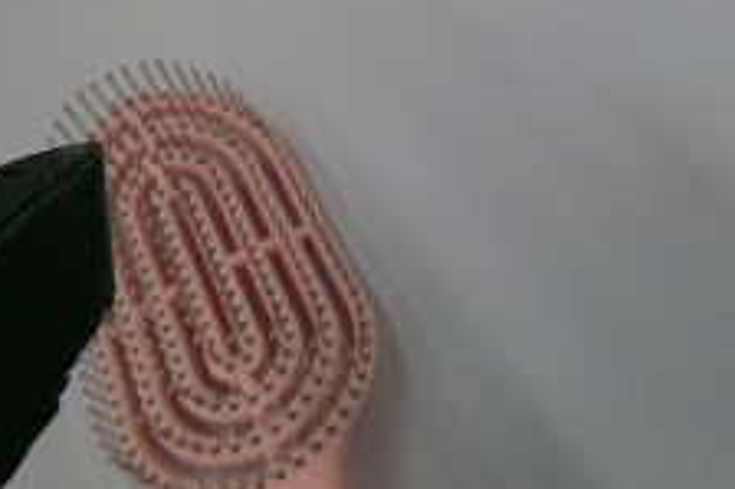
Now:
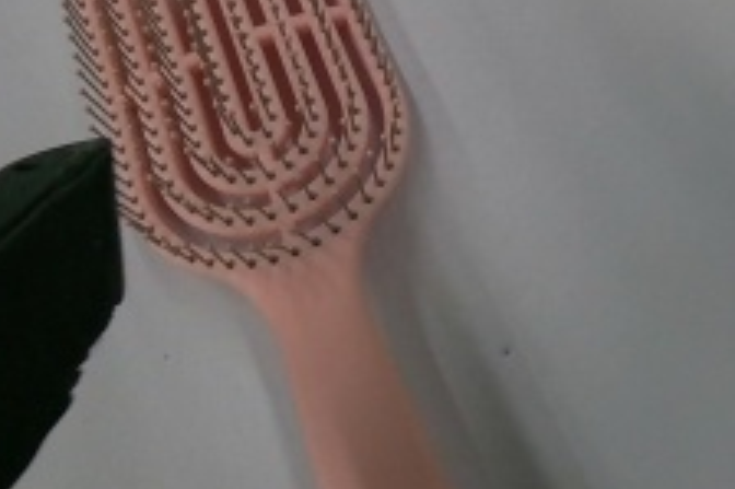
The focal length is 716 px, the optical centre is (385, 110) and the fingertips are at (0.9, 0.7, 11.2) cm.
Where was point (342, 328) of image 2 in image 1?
out of view
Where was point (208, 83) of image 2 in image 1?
[188, 315]
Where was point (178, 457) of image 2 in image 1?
out of view
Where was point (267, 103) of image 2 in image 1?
[243, 328]
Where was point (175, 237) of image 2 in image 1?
[166, 474]
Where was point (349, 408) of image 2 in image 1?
out of view
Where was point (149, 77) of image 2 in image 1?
[133, 314]
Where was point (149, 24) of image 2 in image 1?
[131, 264]
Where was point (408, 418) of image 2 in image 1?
out of view
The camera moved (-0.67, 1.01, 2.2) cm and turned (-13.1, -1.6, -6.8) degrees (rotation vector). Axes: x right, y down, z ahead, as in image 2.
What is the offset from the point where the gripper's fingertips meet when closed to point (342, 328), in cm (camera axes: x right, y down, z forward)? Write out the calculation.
In image 1: out of view, so can't triangulate
Estimated depth ~ 14.3 cm
Right of the camera = (x - centre x) * depth / focal length = (342 - 385) * 14.3 / 716 = -0.9 cm
Down from the camera = (y - centre y) * depth / focal length = (328 - 110) * 14.3 / 716 = 4.4 cm
From the fingertips = (right, down, depth) - fingertips = (-0.9, 4.4, 14.3) - (0.9, 0.7, 11.2) = (-1.8, 3.7, 3.1) cm
Between the fingers? no
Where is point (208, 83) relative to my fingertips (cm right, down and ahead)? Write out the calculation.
In image 1: (188, 315)
Lens distortion: small
Without the rotation = (188, 315) rotated by (13.1, 1.6, 6.8) degrees = (203, 123)
Shift in y = 123 - 83 = 40 px
Pixels from centre = 123 - 110 = 13 px
Depth = (focal length * move down - pixels from centre * move ahead) / shift = (716 * 1.01 - 13 * 2.2) / 40 = (723.16 - 28.6) / 40 = 694.56 / 40 = 17.4 cm
Right of the camera = (x - centre x) * depth / focal length = (208 - 385) * 17.4 / 716 = -4.3 cm
Down from the camera = (y - centre y) * depth / focal length = (83 - 110) * 17.4 / 716 = -0.7 cm
From the fingertips = (right, down, depth) - fingertips = (-4.3, -0.7, 17.4) - (0.9, 0.7, 11.2) = (-5.2, -1.4, 6.2) cm
Between the fingers? no
